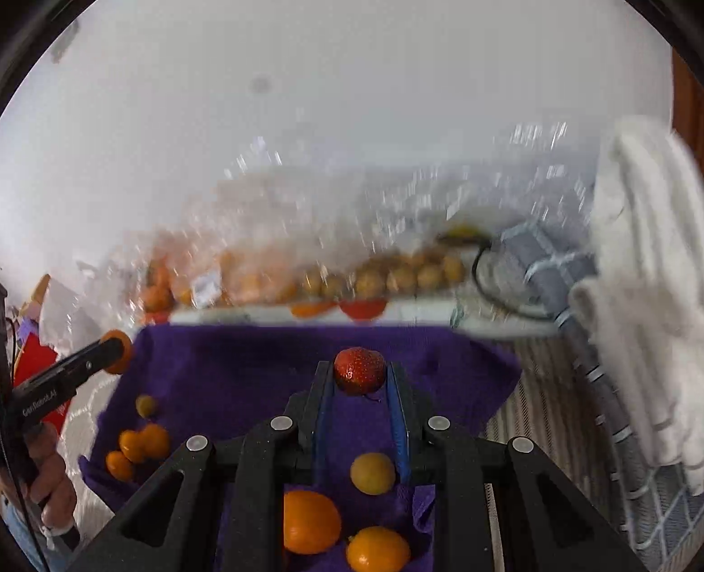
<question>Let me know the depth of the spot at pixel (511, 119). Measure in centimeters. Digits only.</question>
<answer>19.2</answer>
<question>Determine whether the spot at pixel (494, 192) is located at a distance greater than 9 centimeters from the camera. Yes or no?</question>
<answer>yes</answer>
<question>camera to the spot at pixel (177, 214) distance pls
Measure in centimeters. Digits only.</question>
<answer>33.0</answer>
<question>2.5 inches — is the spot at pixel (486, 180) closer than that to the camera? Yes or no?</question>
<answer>no</answer>
